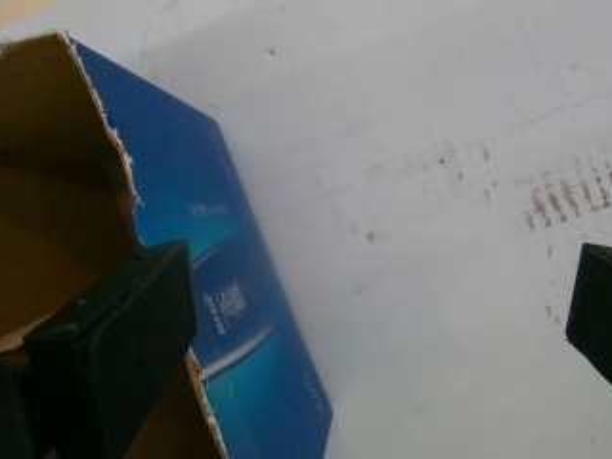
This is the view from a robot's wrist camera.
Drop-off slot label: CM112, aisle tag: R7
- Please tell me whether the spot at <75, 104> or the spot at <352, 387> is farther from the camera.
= spot at <352, 387>
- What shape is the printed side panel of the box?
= It's a long, flat rectangle, seen at an angle.
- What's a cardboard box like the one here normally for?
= It's normally used for packaging and holding goods.
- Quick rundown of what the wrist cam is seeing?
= An open cardboard box with a blue printed outside sits at the left on a whitish surface with brown scuffs and marks. Black gripper fingers show at the lower left and right edge, with the left one over the box opening.
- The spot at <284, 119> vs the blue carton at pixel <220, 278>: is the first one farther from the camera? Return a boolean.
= true
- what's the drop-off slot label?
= The drop-off slot label is CM112.
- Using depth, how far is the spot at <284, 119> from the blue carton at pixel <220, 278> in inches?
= 5.8
